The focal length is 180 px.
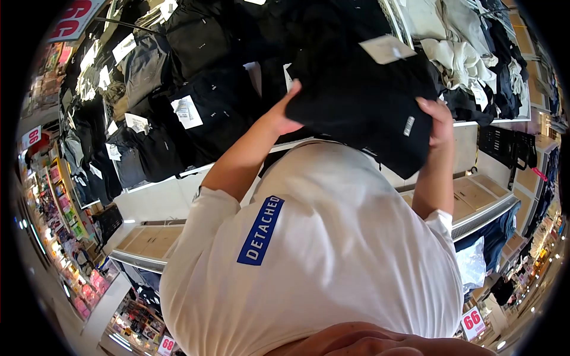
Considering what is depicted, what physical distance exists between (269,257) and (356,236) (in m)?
0.122

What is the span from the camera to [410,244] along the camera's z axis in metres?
0.213

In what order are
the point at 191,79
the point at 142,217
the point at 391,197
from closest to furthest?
the point at 391,197
the point at 191,79
the point at 142,217

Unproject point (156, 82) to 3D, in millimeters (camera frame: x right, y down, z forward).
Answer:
(-502, -338, 463)

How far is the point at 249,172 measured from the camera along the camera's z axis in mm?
404

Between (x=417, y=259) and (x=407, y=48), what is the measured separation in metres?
0.353

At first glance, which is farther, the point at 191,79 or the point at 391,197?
the point at 191,79

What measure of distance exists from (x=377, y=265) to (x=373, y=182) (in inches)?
6.57

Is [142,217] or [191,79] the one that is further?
[142,217]

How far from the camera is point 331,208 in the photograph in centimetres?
27.6

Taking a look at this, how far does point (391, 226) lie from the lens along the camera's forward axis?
24.4 cm

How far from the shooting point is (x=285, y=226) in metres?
0.233

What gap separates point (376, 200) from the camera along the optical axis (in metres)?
0.291

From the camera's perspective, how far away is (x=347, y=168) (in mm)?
338

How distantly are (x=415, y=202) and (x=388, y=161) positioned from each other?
15.3 cm

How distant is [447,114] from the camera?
8.24 inches

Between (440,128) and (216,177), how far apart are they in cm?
44.8

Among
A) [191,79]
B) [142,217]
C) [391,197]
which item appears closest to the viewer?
[391,197]

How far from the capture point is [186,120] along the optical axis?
53.6 centimetres

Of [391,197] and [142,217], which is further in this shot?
[142,217]

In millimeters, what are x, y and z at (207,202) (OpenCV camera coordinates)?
(-166, 53, 321)

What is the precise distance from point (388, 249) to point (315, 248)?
10.3 cm

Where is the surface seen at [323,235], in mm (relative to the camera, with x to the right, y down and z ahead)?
(39, 81, 235)
